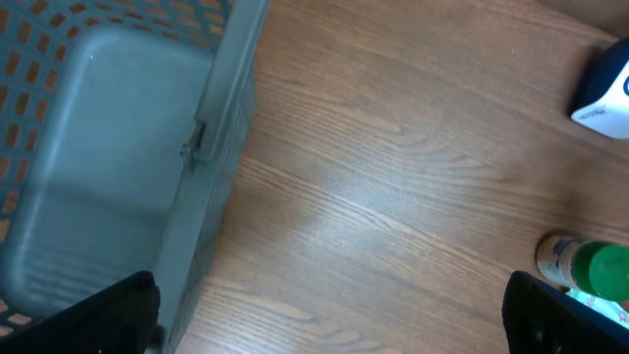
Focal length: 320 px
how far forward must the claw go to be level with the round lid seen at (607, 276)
Around 8.1 inches.

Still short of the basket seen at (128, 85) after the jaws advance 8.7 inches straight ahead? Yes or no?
Yes.

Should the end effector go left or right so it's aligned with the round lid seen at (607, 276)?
Right.

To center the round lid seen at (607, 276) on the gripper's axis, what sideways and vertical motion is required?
13.2 inches to the right, then 7.4 inches down.

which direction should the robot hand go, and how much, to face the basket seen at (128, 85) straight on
9.5 inches to the left, then 0.0 inches up.

